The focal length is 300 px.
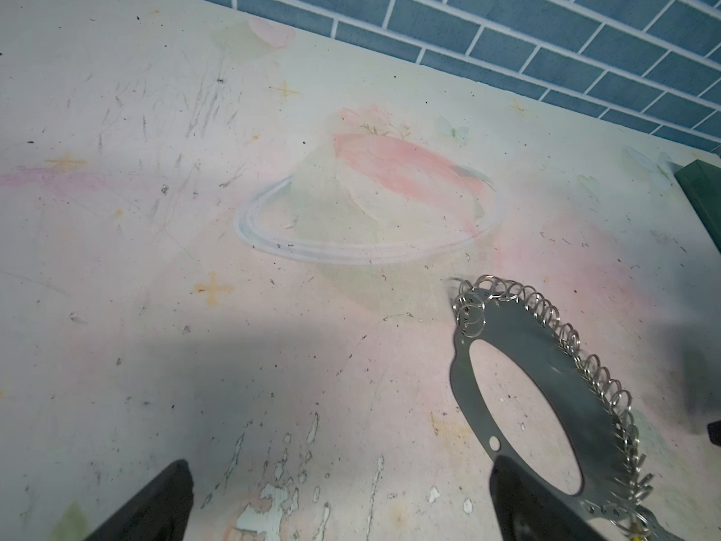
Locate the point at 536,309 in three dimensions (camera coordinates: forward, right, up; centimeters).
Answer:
(28.0, 15.5, -3.5)

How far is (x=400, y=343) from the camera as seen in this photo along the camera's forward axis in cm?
22.0

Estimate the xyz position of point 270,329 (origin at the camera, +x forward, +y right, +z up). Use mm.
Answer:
(193, -60, -37)

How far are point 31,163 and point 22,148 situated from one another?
1.6cm

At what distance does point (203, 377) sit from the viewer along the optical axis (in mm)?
167

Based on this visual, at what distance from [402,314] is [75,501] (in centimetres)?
20.8

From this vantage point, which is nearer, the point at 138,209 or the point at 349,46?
the point at 138,209

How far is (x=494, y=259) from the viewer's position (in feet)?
0.966

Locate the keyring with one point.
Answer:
(583, 406)

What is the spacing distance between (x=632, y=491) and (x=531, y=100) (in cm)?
46.0

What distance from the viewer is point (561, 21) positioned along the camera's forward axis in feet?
1.447

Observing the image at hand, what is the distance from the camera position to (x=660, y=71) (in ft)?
1.674

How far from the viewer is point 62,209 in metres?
0.188

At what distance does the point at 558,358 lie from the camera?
0.260 m

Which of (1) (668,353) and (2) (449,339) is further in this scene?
(1) (668,353)

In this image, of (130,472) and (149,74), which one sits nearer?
(130,472)

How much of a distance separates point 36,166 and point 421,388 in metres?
0.299

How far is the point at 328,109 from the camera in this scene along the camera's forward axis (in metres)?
0.325
